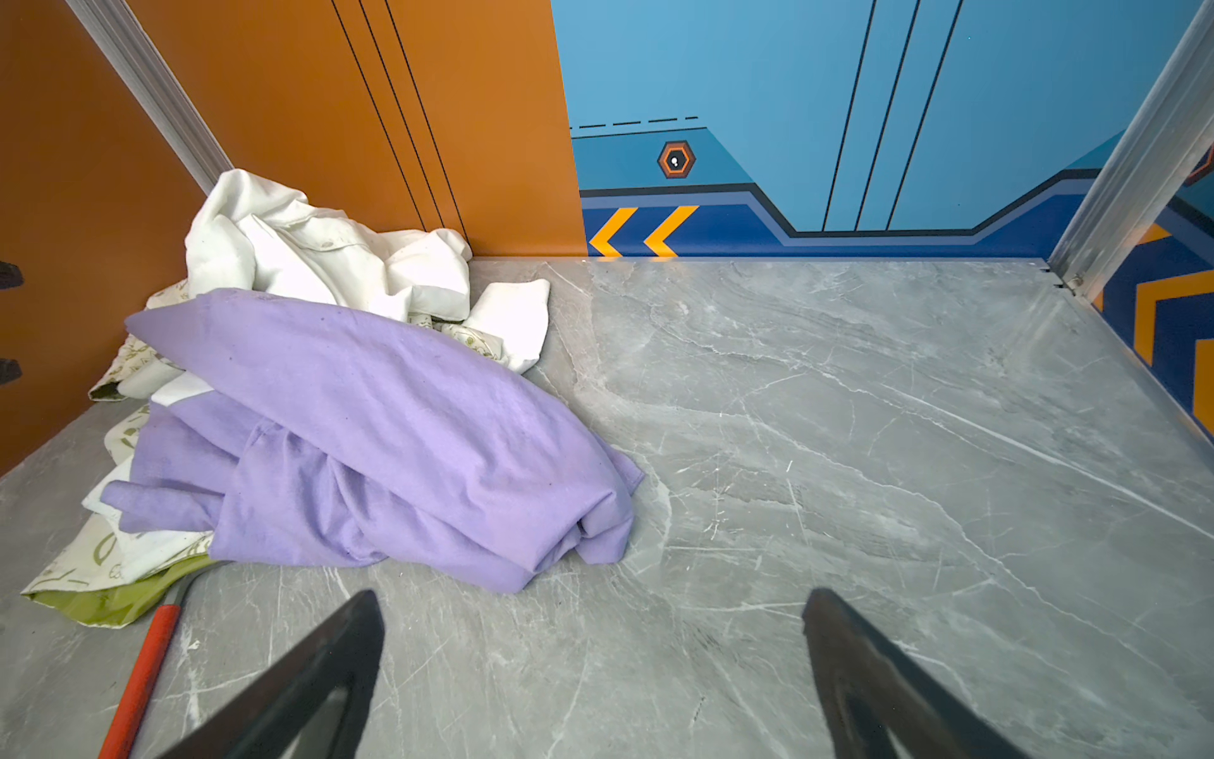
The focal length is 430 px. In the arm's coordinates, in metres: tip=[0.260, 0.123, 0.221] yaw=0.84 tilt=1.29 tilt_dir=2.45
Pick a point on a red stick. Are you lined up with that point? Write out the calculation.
Red stick: pixel (141, 684)
Going straight down, the gripper lands at: (649, 757)
Error right in the image ~ -0.346 m
Error up in the image ~ 0.044 m
Image right, in the arm's axes = (cos(yaw), sin(yaw)) = (cos(0.84), sin(0.84)) = (0.667, 0.745)
Image up, in the arm's axes = (-sin(yaw), cos(yaw)) = (-0.745, 0.667)
Move = error right * image right + error up * image up = -0.346 * (0.667, 0.745) + 0.044 * (-0.745, 0.667) = (-0.264, -0.228) m
Goal = tip + move = (0.260, 0.123) + (-0.264, -0.228) = (-0.004, -0.105) m
Distance to move = sqrt((-0.264)**2 + (-0.228)**2) = 0.349 m
Lined up (within 0.02 m)? 0.349 >= 0.02, so no
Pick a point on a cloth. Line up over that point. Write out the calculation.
Cloth: pixel (367, 421)
Going straight down, the gripper lands at: (649, 757)
Error right in the image ~ -0.205 m
Error up in the image ~ 0.194 m
Image right, in the arm's axes = (cos(yaw), sin(yaw)) = (cos(0.84), sin(0.84)) = (0.667, 0.745)
Image up, in the arm's axes = (-sin(yaw), cos(yaw)) = (-0.745, 0.667)
Move = error right * image right + error up * image up = -0.205 * (0.667, 0.745) + 0.194 * (-0.745, 0.667) = (-0.281, -0.023) m
Goal = tip + move = (0.260, 0.123) + (-0.281, -0.023) = (-0.021, 0.100) m
Distance to move = sqrt((-0.281)**2 + (-0.023)**2) = 0.282 m
Lined up already (within 0.02 m)? 0.282 >= 0.02, so no
